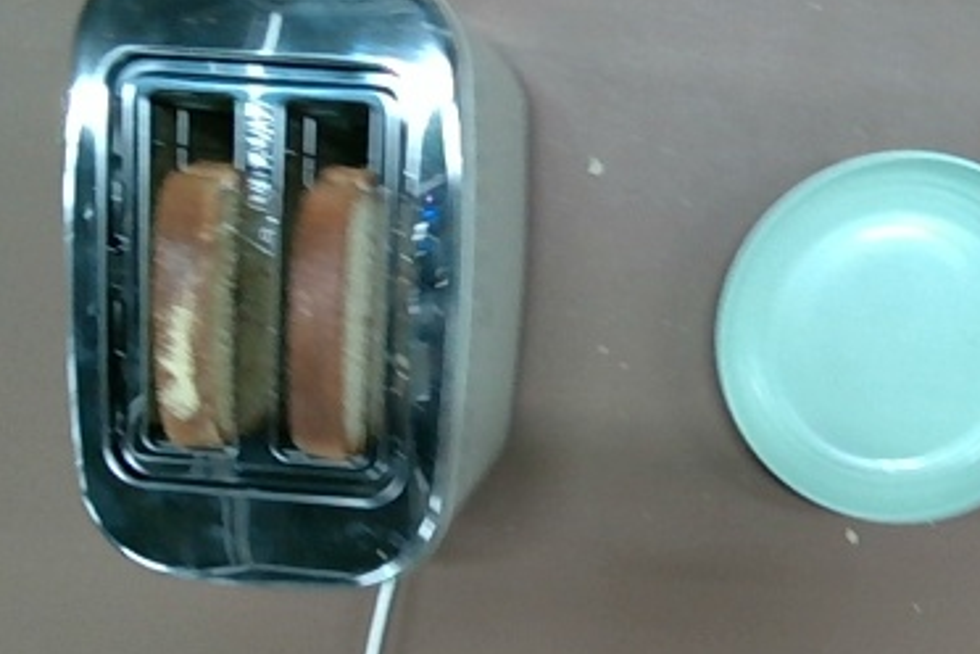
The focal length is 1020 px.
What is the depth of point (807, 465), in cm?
56.5
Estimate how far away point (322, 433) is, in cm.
36.8
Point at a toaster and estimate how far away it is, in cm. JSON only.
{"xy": [256, 64], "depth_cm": 37.3}
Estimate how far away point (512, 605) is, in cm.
59.8
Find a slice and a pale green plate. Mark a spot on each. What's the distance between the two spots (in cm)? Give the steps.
Slice: at (341, 265), depth ≈ 35.1 cm
Pale green plate: at (907, 301), depth ≈ 55.6 cm
Gap in the image plane ≈ 24.9 cm
Depth gap = 55.6 - 35.1 = 20.5 cm
Total distance = √(gap in the image plane² + depth gap²) = √(24.9² + 20.5²) = 32.3 cm
